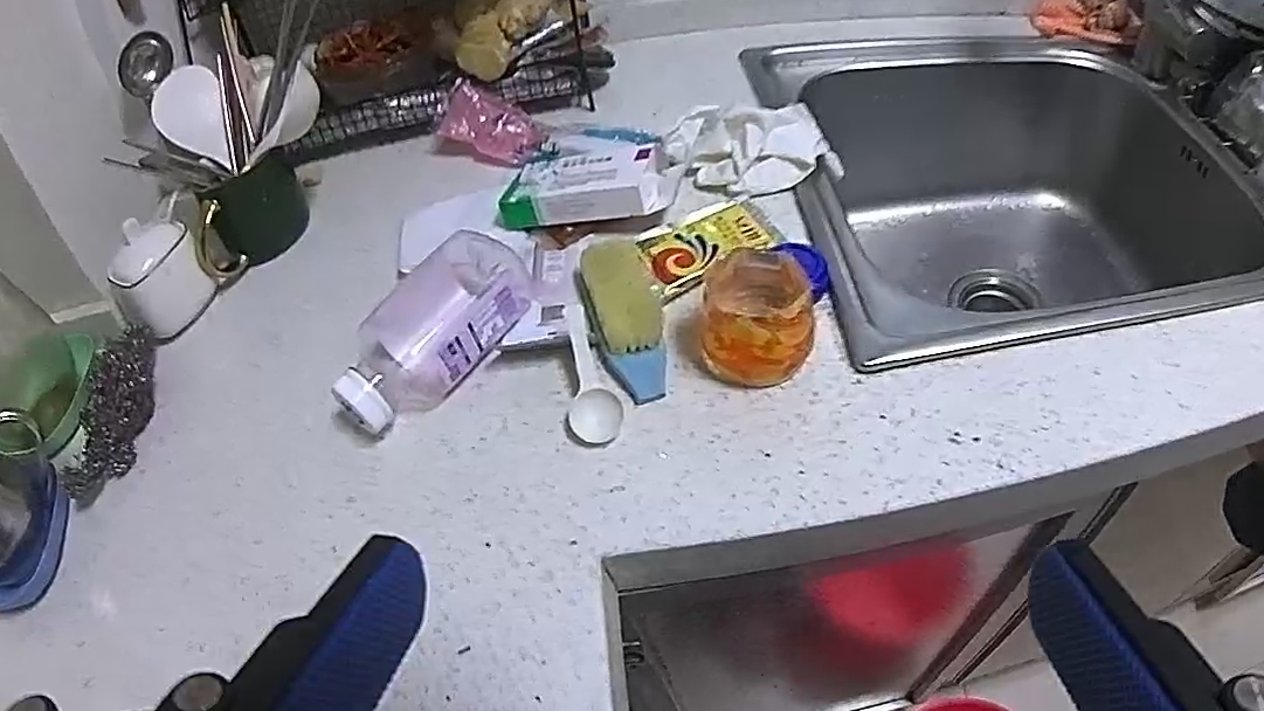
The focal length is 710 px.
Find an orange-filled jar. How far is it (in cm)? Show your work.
Pixel: (757, 328)
Edges: (754, 248), (754, 387)
Span in pixels = 387 - 248 = 139 px
Actual span ≈ 7.3 cm
Depth = focal length × actual span / span in pixels = 710 × 7.3 / 139 = 37.3 cm
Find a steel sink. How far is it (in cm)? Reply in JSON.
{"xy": [1027, 199], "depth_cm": 73.7}
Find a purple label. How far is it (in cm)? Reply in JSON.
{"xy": [481, 332], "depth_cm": 38.3}
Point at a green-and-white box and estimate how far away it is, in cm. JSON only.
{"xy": [580, 194], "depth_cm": 44.9}
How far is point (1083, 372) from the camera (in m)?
0.369
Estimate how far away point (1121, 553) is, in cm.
55.7
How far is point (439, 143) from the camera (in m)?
0.569
